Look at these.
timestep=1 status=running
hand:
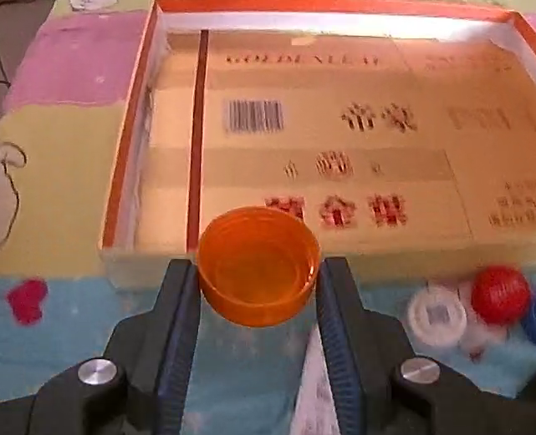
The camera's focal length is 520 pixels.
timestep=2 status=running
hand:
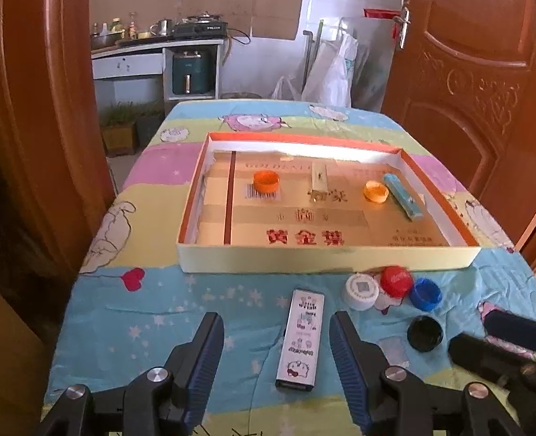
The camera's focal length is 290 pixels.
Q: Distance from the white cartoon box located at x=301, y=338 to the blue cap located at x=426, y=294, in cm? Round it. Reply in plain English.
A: Around 13 centimetres.
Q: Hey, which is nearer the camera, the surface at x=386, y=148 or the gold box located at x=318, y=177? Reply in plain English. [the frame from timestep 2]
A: I'd say the gold box located at x=318, y=177.
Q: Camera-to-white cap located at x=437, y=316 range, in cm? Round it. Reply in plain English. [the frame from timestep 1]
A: 22 centimetres from the camera.
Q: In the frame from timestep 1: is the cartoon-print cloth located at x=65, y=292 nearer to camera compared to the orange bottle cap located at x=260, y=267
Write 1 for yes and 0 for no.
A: 0
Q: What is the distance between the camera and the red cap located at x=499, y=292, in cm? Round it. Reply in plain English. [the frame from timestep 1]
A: Maybe 23 centimetres.
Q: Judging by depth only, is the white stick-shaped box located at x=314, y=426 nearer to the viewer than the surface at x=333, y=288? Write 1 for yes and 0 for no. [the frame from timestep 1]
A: 0
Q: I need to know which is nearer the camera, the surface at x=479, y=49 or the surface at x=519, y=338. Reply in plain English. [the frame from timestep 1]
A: The surface at x=519, y=338 is closer.
